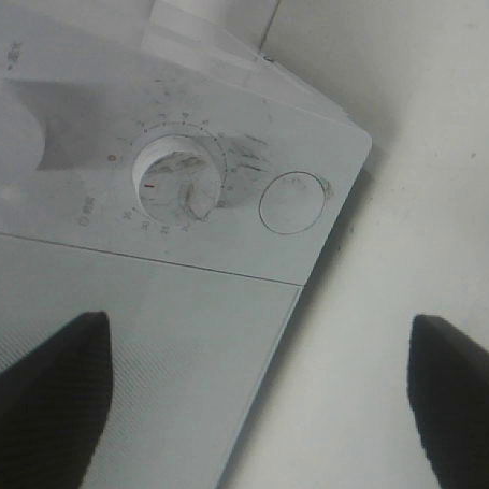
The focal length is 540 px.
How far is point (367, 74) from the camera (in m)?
0.325
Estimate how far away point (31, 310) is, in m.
0.257
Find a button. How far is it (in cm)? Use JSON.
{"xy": [290, 202], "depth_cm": 27.2}
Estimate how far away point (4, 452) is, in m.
0.071
